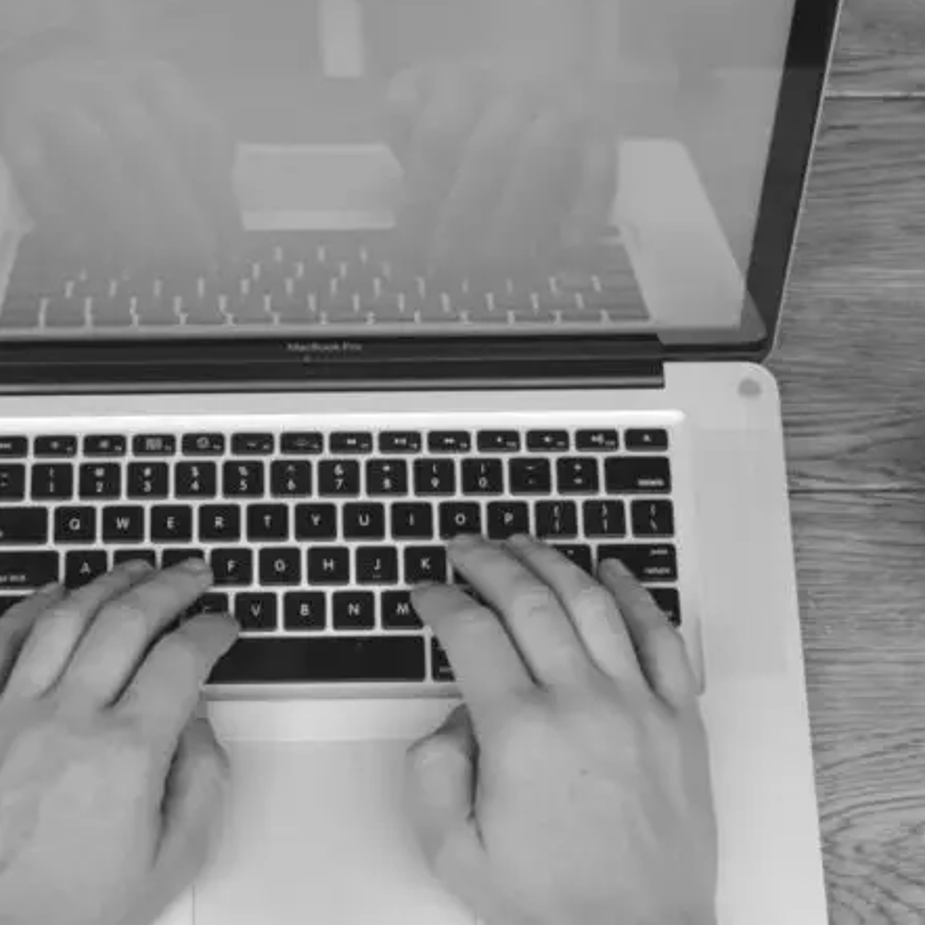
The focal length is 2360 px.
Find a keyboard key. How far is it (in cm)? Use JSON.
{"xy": [323, 660], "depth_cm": 85.8}
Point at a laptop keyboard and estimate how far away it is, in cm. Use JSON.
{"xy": [323, 528], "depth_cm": 87.4}
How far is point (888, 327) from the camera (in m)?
0.95
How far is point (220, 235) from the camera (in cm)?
87.3
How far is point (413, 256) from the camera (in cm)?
87.9
